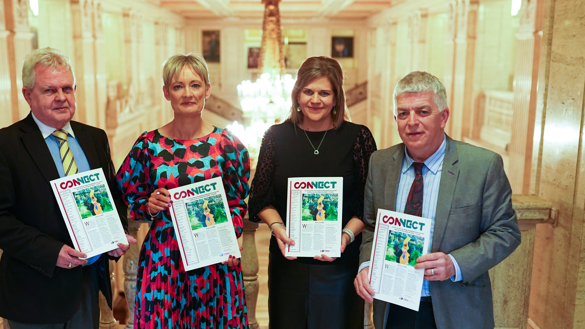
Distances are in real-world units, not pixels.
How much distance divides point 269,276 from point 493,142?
9988 mm

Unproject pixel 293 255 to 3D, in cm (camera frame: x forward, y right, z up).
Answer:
(233, 0, -40)

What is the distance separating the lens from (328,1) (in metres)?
17.5

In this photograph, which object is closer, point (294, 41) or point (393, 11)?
point (393, 11)

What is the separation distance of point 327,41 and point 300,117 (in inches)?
941

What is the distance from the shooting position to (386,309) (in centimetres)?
230

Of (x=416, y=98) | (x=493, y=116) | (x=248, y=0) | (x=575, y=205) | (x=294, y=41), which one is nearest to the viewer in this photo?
(x=416, y=98)

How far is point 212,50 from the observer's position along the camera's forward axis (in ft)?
84.5

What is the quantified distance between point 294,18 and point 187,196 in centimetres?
2372

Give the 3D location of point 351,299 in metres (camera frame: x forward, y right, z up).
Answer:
(2.51, 0.28, -0.64)

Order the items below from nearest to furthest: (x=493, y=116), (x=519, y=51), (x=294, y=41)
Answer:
(x=519, y=51), (x=493, y=116), (x=294, y=41)

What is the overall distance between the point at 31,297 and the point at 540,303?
3.04m

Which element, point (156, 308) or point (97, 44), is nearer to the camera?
point (156, 308)

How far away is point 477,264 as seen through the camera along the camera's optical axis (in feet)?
6.88

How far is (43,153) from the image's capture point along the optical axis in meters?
2.20

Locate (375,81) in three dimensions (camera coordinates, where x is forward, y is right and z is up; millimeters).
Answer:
(22679, 3487, 3511)

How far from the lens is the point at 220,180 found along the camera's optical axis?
2.32 meters

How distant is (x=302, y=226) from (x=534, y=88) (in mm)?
7909

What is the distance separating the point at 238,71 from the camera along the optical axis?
26266 mm

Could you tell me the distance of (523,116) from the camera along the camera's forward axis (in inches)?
354

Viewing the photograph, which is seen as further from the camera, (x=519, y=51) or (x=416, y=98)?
(x=519, y=51)

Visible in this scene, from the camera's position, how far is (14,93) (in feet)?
27.5

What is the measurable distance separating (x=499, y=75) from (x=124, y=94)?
9973 millimetres
